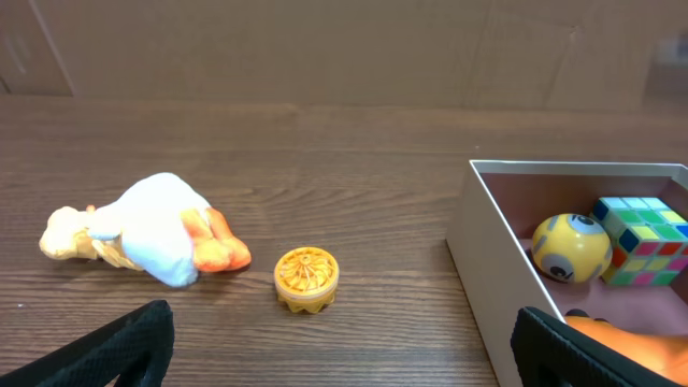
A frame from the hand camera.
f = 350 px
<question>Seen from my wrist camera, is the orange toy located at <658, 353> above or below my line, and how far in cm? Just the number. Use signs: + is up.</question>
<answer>-7.7</answer>
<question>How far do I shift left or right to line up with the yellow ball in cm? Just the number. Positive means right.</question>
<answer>18.1</answer>
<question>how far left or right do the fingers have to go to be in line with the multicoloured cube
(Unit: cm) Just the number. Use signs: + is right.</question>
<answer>24.7</answer>
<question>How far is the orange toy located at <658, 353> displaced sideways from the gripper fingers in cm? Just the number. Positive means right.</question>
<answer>15.9</answer>
